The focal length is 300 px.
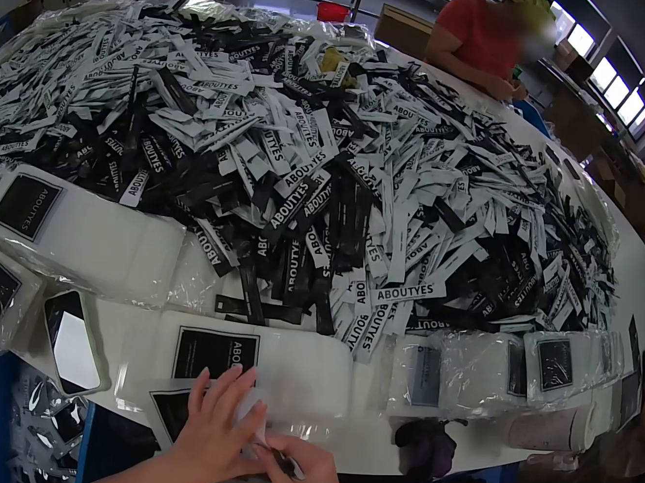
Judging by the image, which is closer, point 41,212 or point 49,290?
point 41,212

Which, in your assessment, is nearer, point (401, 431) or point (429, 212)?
point (401, 431)

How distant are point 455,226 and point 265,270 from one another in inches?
11.75

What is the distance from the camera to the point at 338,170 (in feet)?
1.511

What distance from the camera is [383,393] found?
391 mm

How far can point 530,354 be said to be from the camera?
0.375 m

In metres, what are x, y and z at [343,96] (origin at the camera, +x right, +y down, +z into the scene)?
(0.051, -0.295, 0.560)

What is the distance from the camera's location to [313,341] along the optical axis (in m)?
0.355

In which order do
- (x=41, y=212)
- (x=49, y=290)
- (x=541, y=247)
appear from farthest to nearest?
(x=541, y=247), (x=49, y=290), (x=41, y=212)

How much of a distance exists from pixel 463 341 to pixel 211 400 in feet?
1.119

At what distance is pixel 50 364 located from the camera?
0.260 meters

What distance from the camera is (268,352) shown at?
338mm

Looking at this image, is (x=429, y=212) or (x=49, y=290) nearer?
(x=49, y=290)

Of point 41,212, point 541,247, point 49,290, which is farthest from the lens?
point 541,247

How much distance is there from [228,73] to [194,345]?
464mm

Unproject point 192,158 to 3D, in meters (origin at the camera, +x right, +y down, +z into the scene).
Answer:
(-0.179, -0.119, 0.381)

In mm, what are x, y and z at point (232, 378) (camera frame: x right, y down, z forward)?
(-81, 128, 249)

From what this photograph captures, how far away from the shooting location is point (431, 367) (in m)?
0.385

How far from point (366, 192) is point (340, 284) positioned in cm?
14.5

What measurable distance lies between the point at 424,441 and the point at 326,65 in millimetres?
723

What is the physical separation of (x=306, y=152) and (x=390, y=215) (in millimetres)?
159

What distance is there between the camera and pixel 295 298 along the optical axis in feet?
1.324

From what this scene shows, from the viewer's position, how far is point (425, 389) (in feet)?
1.197
